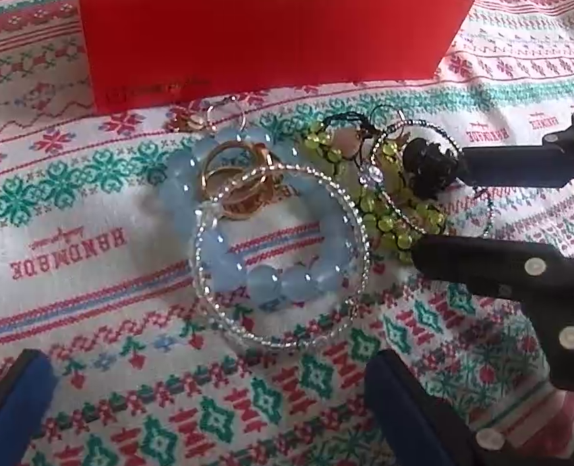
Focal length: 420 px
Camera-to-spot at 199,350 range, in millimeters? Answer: 119 mm.
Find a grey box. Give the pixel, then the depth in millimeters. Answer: Grey box not found.
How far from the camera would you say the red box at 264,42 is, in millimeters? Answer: 151 mm.
